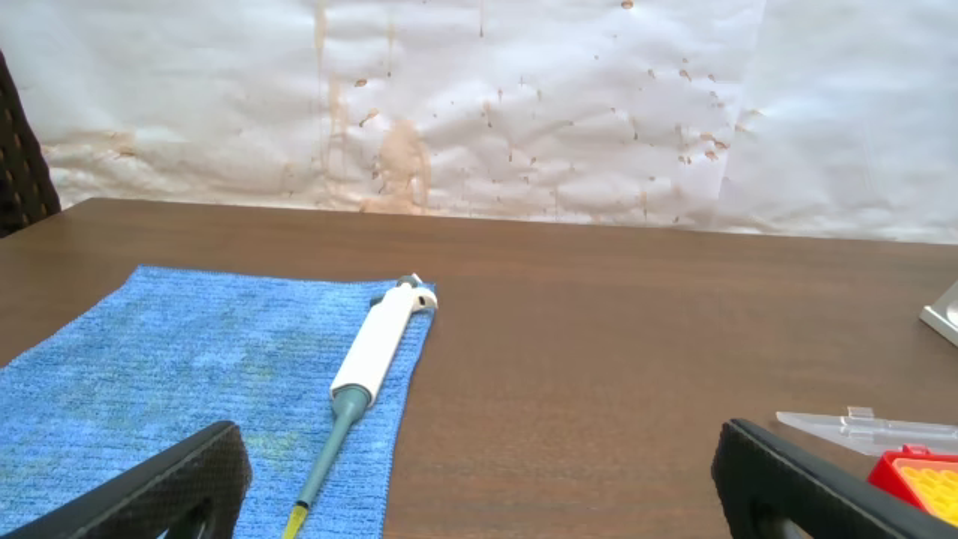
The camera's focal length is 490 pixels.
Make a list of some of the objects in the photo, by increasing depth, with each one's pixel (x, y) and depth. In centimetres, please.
clear plastic lid: [859, 430]; 32.2 cm
white metal object: [370, 357]; 35.3 cm
blue towel: [168, 355]; 36.9 cm

